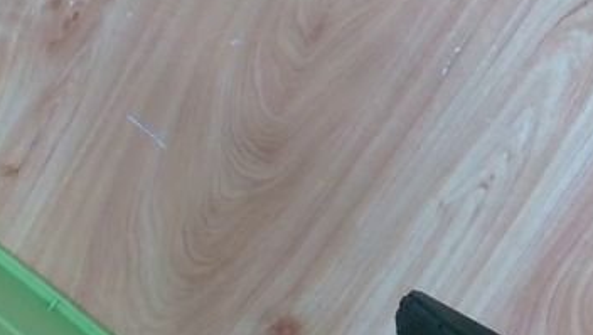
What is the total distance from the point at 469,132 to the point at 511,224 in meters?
0.04

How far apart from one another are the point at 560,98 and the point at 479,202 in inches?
2.01

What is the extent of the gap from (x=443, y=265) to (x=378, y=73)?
0.08 meters

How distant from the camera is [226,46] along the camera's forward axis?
1.035 feet

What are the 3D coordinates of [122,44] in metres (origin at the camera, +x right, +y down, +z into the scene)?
(-0.078, -0.054, 0.318)

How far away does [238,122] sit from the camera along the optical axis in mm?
312

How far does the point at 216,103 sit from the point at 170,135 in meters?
0.02

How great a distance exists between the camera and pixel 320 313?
11.97 inches

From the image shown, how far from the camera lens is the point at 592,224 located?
30.2cm

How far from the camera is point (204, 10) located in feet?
1.04

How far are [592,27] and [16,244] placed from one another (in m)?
0.26

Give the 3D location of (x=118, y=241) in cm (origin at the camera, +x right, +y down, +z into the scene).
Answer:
(-7.8, 3.2, 31.1)

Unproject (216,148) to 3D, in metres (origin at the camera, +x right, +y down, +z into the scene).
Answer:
(-0.035, -0.008, 0.312)

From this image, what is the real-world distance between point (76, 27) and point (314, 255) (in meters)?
0.14

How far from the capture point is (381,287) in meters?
0.30

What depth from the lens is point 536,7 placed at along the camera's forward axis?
0.31 metres

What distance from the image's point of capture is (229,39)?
31.5 cm

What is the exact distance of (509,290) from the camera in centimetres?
30.1
